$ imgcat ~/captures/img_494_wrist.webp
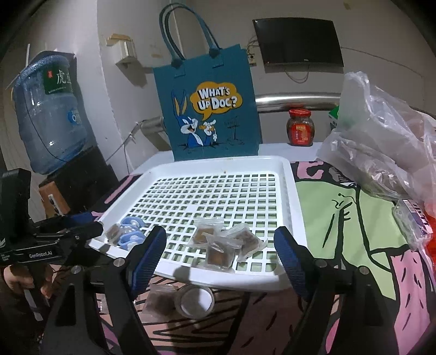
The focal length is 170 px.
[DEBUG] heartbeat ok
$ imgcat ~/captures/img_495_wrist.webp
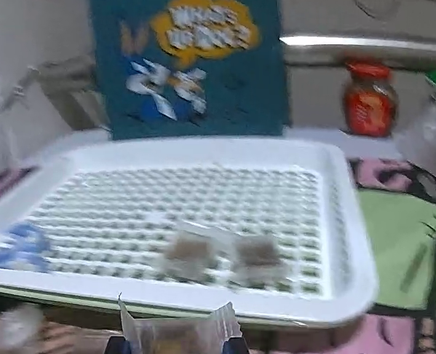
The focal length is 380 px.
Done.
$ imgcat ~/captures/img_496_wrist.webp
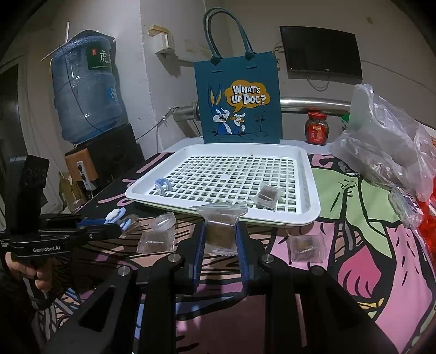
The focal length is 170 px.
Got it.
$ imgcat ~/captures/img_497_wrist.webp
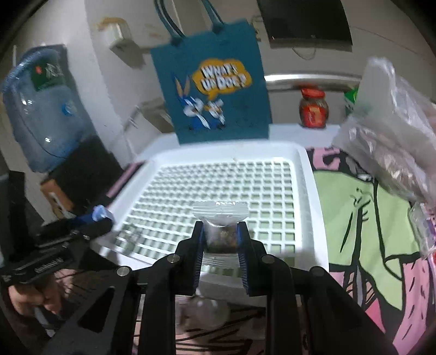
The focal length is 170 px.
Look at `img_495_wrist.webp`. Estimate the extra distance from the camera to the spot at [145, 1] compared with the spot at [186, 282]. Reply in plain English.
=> The spot at [145, 1] is 0.257 metres farther back.
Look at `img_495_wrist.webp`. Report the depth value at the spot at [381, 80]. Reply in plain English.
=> The camera is 0.489 metres from the spot at [381, 80].
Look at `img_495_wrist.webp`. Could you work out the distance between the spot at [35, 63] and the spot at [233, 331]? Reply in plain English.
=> Approximately 0.654 metres.
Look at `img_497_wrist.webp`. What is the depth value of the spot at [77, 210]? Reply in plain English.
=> Looks like 0.361 metres.
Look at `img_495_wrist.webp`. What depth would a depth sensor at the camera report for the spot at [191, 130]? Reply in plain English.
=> Somewhere near 0.535 metres.
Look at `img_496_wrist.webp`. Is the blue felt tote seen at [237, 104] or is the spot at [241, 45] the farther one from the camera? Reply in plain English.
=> Probably the spot at [241, 45].
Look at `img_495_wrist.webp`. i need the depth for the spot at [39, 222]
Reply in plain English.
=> The spot at [39, 222] sits about 0.328 metres away.
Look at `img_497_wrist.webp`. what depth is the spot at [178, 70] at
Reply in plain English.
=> Looks like 0.345 metres.
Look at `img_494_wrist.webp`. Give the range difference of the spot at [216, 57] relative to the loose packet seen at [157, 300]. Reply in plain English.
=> Close to 0.205 metres.
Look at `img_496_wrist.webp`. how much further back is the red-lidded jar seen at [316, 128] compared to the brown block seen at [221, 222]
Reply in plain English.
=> Close to 0.318 metres.
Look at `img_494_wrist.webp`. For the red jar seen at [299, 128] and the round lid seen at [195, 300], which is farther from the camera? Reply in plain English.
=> The red jar is deeper.
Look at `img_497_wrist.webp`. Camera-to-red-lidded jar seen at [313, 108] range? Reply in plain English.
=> 0.338 metres from the camera.
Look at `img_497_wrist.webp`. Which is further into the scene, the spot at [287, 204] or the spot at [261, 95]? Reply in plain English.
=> The spot at [261, 95] sits farther back.
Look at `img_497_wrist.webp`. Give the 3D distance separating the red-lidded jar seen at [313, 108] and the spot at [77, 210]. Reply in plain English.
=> Roughly 0.711 metres in a straight line.
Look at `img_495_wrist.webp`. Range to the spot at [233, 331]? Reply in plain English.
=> Somewhere near 0.134 metres.
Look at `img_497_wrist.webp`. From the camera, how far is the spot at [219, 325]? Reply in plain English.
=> The spot at [219, 325] sits about 0.122 metres away.
